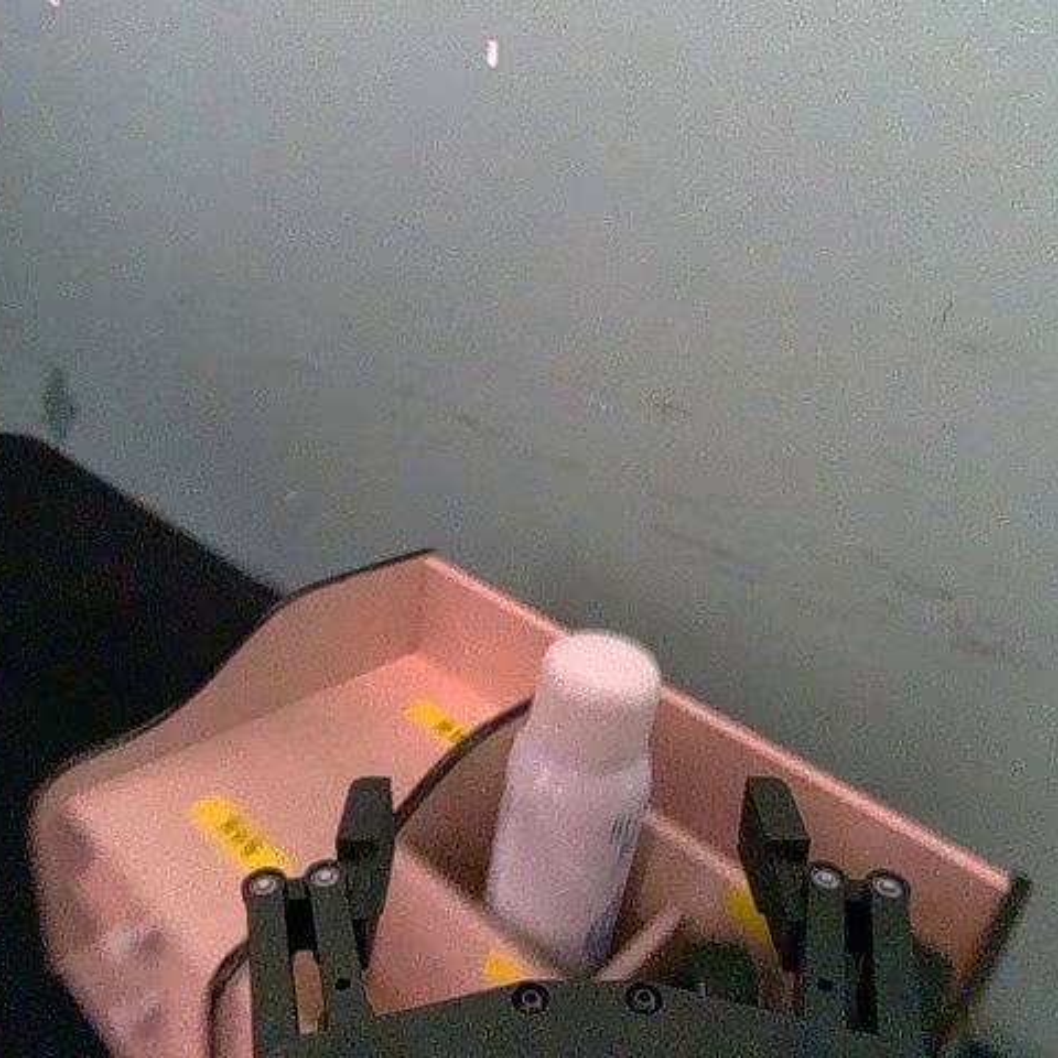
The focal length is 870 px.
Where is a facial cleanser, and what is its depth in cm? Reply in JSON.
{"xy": [574, 792], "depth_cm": 24.5}
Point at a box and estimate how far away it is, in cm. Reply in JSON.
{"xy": [270, 774], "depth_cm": 34.0}
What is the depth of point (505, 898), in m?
0.269
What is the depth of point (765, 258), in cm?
35.5
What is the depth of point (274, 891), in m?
0.134
